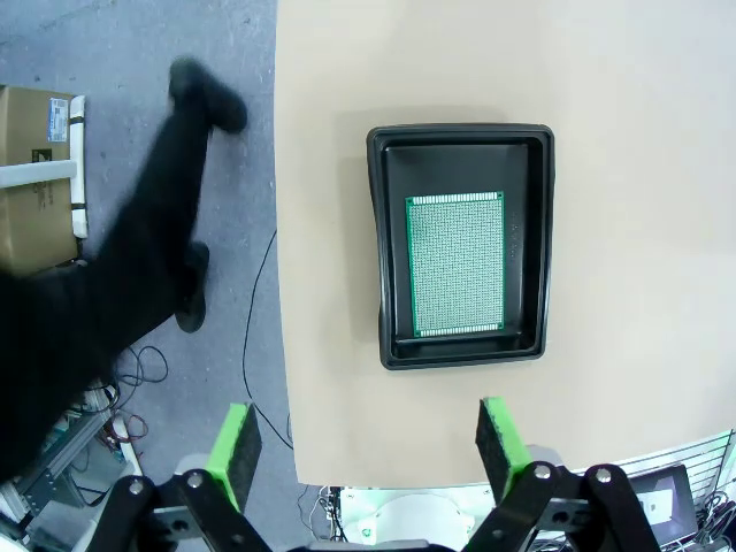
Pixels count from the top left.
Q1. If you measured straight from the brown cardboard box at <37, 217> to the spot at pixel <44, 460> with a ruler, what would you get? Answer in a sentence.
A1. distance from the brown cardboard box at <37, 217> to the spot at pixel <44, 460> is roughly 0.757 meters

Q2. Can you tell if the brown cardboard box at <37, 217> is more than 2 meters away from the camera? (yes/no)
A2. no

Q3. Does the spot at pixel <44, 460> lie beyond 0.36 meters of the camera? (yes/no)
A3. yes

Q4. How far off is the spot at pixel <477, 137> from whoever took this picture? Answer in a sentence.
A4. Measured from the camera, the spot at pixel <477, 137> is 0.279 meters away.

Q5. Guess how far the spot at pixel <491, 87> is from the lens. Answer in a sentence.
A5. Relative to the camera, the spot at pixel <491, 87> sits at a depth of 0.295 meters.

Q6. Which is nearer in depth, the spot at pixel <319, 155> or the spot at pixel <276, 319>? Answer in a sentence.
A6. Measured from the camera, the closer of the spot at pixel <319, 155> and the spot at pixel <276, 319> is the spot at pixel <319, 155>.

